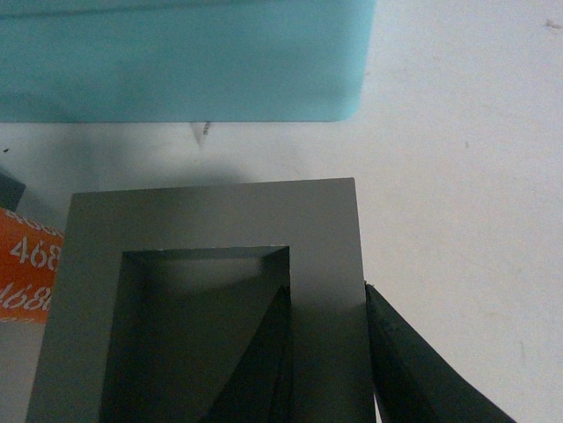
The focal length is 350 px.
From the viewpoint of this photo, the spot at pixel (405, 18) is 8.8 in away.
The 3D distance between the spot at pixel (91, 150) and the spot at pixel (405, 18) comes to 8.8 in.
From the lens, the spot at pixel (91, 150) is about 9.1 in away.
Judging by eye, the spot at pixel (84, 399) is 3.4 in from the camera.
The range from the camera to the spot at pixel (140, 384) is 3.9 in.
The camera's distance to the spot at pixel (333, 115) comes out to 7.9 in.
